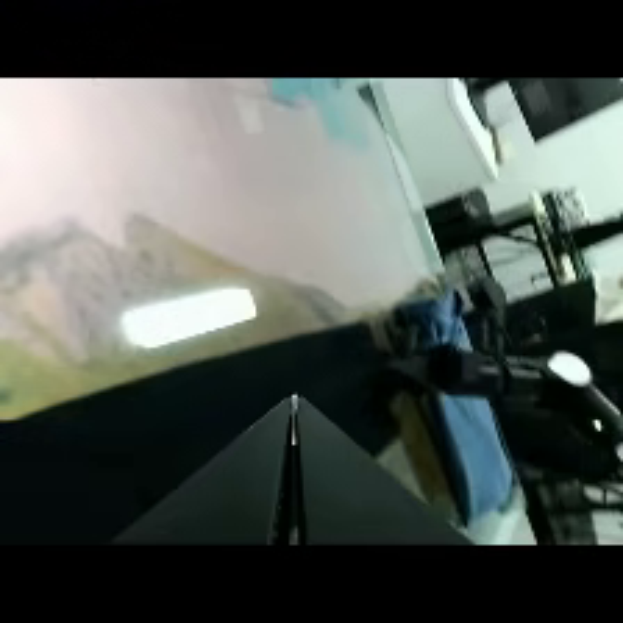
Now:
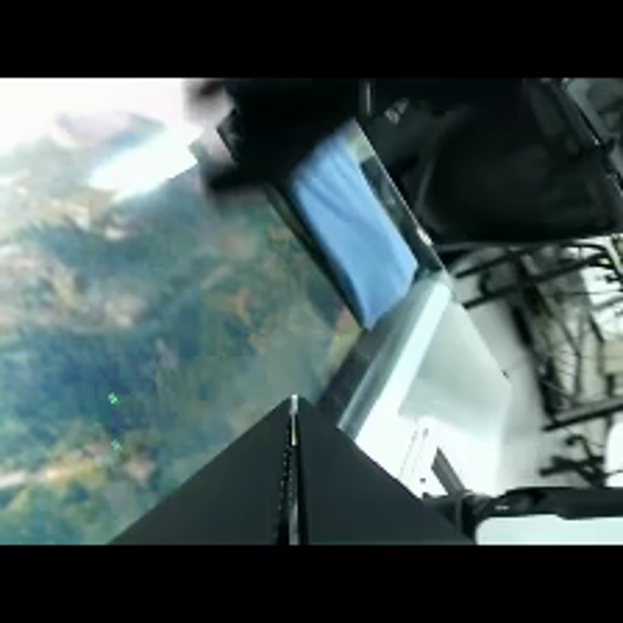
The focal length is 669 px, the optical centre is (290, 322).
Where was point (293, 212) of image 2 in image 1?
[429, 403]
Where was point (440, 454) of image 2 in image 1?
out of view
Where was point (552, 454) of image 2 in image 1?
out of view
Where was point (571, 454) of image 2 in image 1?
out of view
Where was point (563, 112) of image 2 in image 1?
out of view
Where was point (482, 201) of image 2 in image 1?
[543, 427]
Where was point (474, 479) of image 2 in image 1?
out of view
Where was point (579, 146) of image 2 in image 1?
out of view
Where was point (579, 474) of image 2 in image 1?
out of view
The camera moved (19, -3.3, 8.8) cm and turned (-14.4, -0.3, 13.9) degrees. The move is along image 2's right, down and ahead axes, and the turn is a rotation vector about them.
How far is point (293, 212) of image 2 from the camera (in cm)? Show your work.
In image 1: (429, 403)
Lens distortion: small
Without the rotation = (429, 403) rotated by (14.4, 0.3, -13.9) degrees = (429, 199)
Shift in x = 429 - 293 = 136 px
Pixels from centre = 429 - 290 = 139 px
Depth = (focal length * move right - pixels from centre * move ahead) / shift = (669 * 19 - 139 * 8.8) / 136 = (12711 - 1223.2) / 136 = 11487.8 / 136 = 84.5 cm
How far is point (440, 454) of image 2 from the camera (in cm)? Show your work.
In image 1: out of view, so can't triangulate
Estimated depth ≈ 95.1 cm
